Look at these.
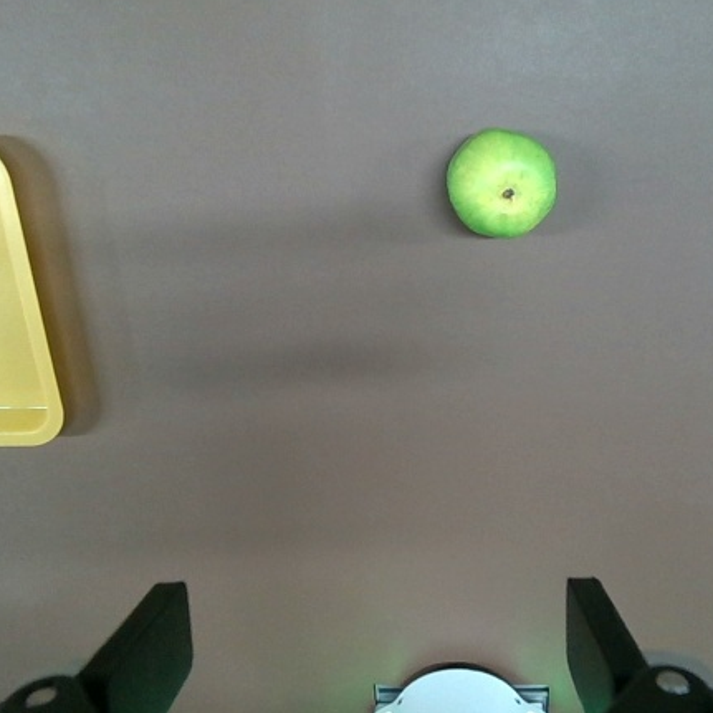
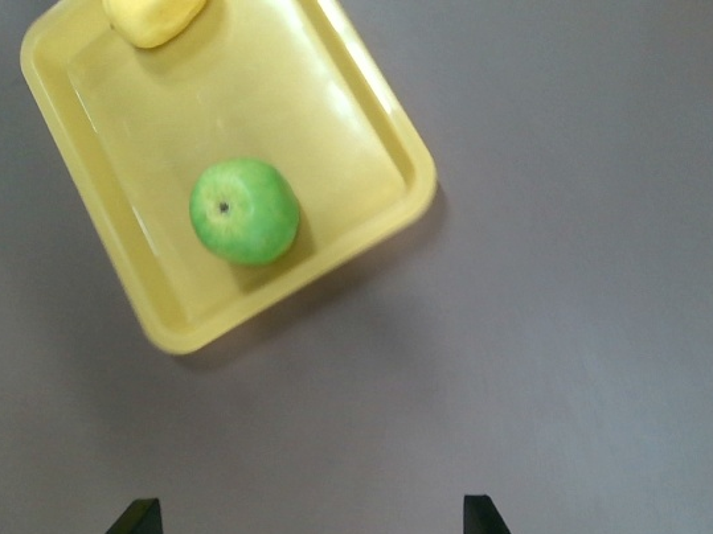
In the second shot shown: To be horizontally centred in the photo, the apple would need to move right.
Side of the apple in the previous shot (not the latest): right.
